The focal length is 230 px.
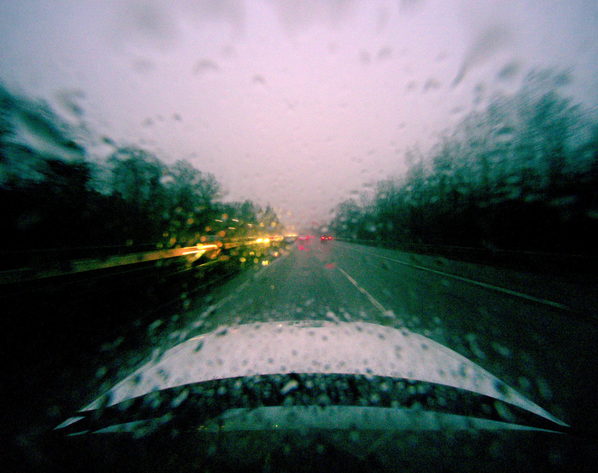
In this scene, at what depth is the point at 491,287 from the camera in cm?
656

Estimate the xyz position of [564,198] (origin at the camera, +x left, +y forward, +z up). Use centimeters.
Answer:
(-2869, 2426, 403)

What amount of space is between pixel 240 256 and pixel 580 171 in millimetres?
36621

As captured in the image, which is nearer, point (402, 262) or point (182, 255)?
point (182, 255)

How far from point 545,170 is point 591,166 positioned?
1872 cm

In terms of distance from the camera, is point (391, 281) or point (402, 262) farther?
point (402, 262)

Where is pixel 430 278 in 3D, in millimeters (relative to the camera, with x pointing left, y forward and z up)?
(-4594, 7948, -1441)

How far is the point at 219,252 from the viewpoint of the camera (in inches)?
401

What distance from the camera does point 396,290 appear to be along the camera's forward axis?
6.21 m

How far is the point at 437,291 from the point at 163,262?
7599mm

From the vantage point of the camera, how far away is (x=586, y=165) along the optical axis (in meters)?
24.5

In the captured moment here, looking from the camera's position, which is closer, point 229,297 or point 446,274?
point 229,297

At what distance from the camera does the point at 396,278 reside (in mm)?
7944

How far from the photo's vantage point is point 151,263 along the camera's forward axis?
6.40 m

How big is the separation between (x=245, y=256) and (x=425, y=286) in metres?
9.77

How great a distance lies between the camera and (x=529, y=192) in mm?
30448

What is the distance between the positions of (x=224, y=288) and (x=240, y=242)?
7954mm

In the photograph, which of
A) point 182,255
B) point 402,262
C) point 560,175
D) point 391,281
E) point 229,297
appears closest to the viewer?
point 229,297

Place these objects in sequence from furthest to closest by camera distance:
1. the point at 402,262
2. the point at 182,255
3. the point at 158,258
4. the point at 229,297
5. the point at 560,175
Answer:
the point at 560,175 → the point at 402,262 → the point at 182,255 → the point at 158,258 → the point at 229,297

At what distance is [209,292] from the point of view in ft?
21.2

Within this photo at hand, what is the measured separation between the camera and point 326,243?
41849 millimetres

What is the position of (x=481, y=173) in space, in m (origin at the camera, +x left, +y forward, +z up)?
(-36.37, 44.90, 12.35)

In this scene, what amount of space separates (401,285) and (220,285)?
5633mm
